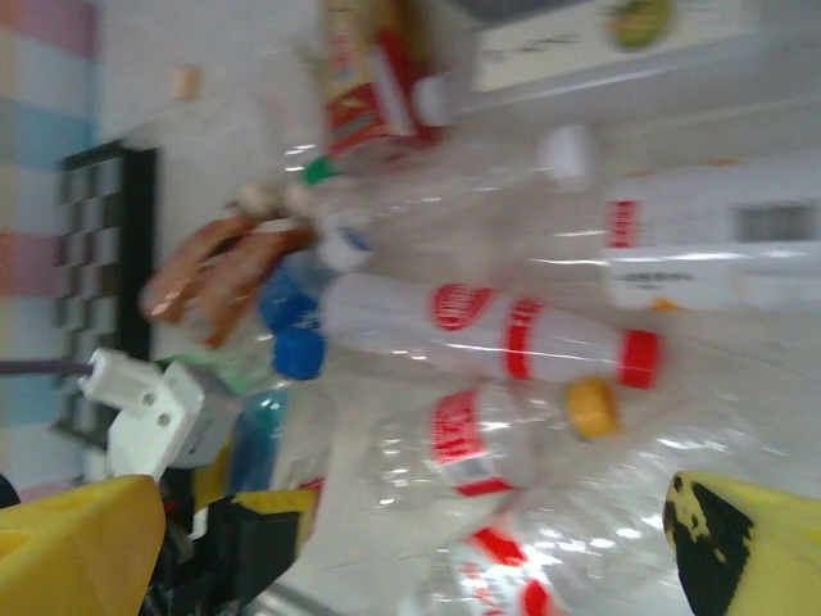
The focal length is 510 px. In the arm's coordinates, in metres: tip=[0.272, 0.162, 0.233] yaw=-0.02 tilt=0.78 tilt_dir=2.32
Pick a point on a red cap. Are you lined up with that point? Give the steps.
Red cap: at (639, 359)
Going straight down, the gripper lands at: (644, 396)
Gap right in the picture ≈ 0.004 m
Gap up in the picture ≈ 0.020 m
Picture right, in the arm's axes = (cos(yaw), sin(yaw)) = (cos(-0.02), sin(-0.02)) = (1.000, -0.020)
Picture up, in the arm's axes = (-sin(yaw), cos(yaw)) = (0.020, 1.000)
Move = gap right × picture right + gap up × picture up = 0.004 × (1.000, -0.020) + 0.020 × (0.020, 1.000) = (0.004, 0.020) m
Goal = tip + move = (0.272, 0.162) + (0.004, 0.020) = (0.276, 0.182) m
Distance to move = √(0.004² + 0.020²) = 0.02040 m
Lined up (within 0.02 m)? 0.02040 ≥ 0.02, so no
